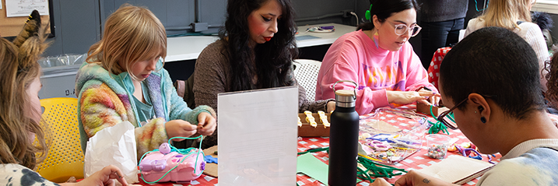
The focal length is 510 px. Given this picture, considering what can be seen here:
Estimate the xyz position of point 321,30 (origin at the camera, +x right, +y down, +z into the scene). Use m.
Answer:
(0.37, -0.55, 4.53)

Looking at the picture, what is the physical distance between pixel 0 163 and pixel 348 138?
0.73m

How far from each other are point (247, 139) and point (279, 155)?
0.34 ft

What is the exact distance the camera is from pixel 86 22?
3357 mm

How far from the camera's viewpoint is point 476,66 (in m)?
0.95

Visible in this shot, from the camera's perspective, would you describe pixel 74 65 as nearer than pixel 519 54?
No

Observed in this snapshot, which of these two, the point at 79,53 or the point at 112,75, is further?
the point at 79,53

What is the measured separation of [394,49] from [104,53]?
1373 millimetres

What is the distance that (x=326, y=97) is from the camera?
2493 mm

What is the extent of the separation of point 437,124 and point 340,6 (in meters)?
3.40

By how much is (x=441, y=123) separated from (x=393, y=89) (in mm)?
746

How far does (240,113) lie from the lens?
1.20 metres

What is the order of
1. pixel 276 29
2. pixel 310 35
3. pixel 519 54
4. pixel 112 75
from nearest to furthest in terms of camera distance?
pixel 519 54 → pixel 112 75 → pixel 276 29 → pixel 310 35

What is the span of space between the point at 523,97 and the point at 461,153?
75 centimetres

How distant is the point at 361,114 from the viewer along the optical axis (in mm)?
2203

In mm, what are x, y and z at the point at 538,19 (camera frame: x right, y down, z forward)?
(2189, -622, 4281)

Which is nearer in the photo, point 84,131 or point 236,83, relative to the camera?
point 84,131

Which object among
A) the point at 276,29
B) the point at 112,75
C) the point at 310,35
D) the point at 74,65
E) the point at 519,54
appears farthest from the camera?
the point at 310,35

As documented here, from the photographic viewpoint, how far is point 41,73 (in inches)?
43.3

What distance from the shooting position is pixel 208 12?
4.27 metres

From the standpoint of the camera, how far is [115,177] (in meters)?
1.26

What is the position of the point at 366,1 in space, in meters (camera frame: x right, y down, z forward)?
(0.87, -0.91, 5.07)

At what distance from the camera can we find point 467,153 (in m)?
1.62
